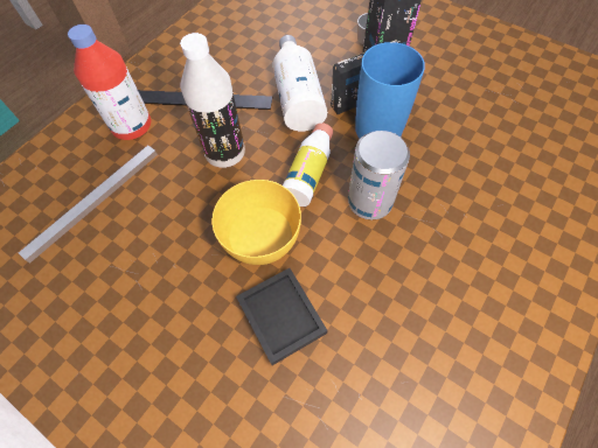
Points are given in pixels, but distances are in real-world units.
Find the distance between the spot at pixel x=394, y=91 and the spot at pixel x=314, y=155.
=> 14 cm
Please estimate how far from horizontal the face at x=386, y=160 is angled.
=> 0°
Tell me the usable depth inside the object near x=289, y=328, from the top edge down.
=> 1 cm
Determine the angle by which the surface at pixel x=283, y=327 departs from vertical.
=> 90°
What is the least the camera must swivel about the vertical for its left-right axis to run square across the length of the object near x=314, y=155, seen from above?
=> 22°
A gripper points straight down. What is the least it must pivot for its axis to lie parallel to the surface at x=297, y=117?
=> 0°
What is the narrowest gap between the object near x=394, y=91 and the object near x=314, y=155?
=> 4 cm
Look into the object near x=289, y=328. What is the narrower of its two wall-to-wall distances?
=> 6 cm
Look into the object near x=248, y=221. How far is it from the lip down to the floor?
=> 5 cm
